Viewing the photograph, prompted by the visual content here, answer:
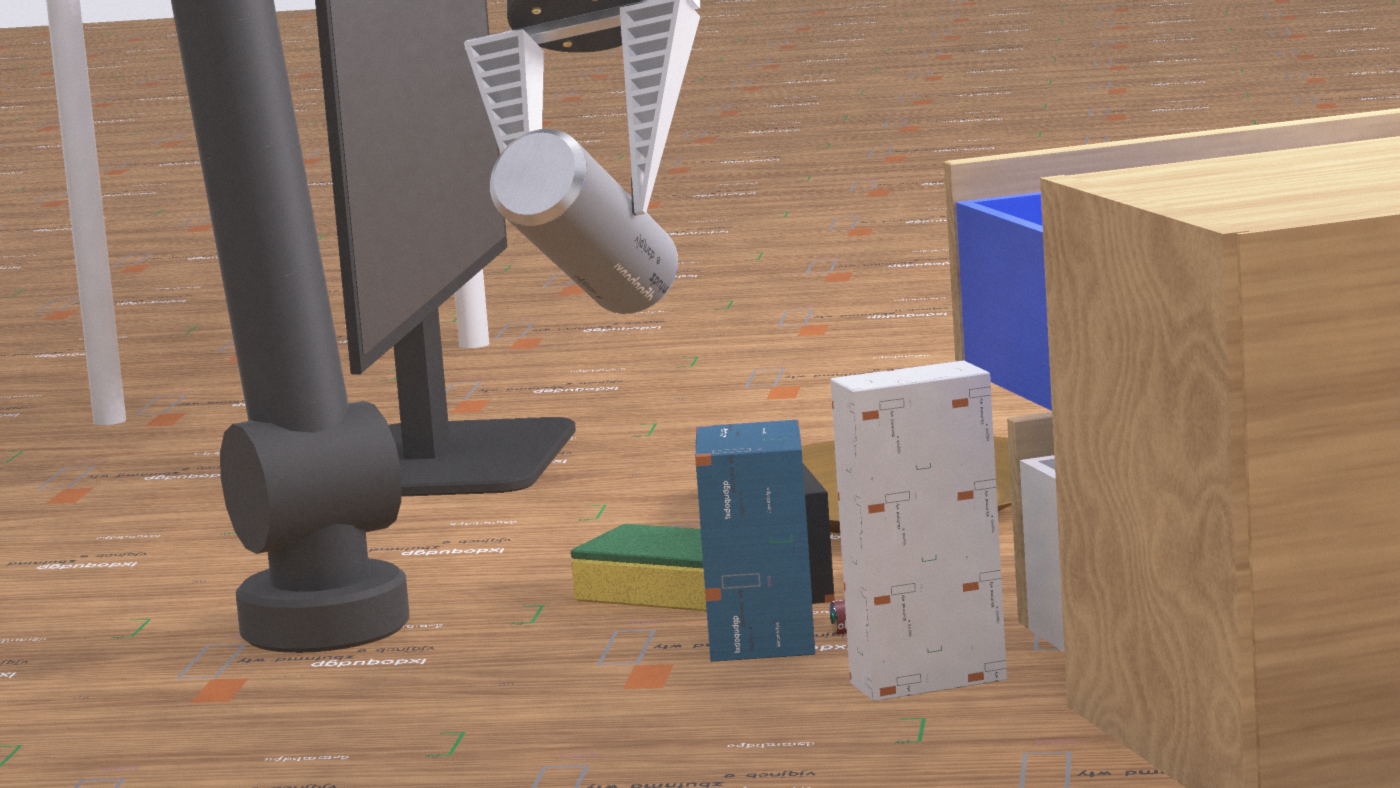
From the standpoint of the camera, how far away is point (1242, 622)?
1.668 meters

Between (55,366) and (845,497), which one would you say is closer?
(845,497)

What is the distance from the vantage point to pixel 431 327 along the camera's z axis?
2616mm

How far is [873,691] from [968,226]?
0.965 feet

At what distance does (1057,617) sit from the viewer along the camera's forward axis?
196.9 cm

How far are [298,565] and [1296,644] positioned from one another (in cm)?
72.6

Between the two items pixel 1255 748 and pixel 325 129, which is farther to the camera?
pixel 325 129

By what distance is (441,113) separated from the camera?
8.645 ft

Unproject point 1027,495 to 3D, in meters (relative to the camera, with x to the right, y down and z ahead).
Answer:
(0.195, 0.060, 1.991)

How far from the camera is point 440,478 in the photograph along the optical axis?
2.542m

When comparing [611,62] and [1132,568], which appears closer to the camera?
[1132,568]

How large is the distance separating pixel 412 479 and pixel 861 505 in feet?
2.292

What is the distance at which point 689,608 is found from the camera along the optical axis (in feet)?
7.101

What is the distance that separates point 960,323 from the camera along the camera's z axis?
2.059 meters

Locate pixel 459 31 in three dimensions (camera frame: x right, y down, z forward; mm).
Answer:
(-195, -294, 2709)

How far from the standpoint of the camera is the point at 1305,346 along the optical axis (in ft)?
5.404

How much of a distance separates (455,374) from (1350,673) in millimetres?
1415
